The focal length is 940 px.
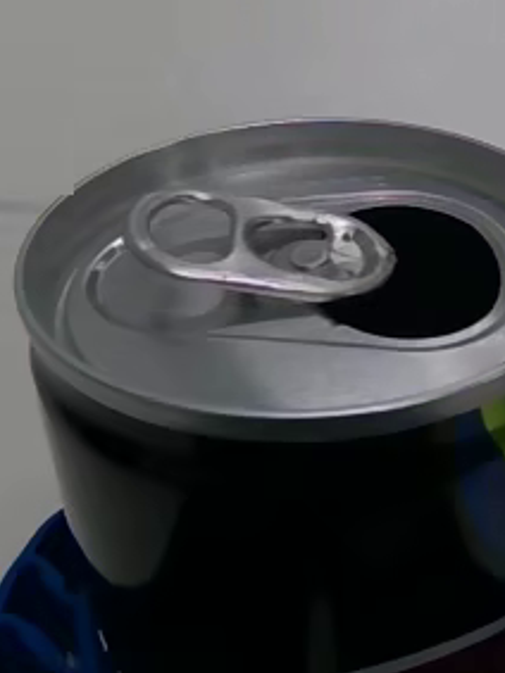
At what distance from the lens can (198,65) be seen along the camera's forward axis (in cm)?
29.0

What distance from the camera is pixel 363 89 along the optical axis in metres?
0.283

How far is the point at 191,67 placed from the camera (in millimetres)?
290

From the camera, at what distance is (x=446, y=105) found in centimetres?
27.8

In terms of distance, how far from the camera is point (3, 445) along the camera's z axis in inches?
8.57

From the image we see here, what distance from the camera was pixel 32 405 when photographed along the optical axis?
22.3 cm

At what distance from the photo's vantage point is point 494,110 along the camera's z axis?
27.5 cm

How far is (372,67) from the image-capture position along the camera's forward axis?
288 millimetres

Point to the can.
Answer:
[313, 434]
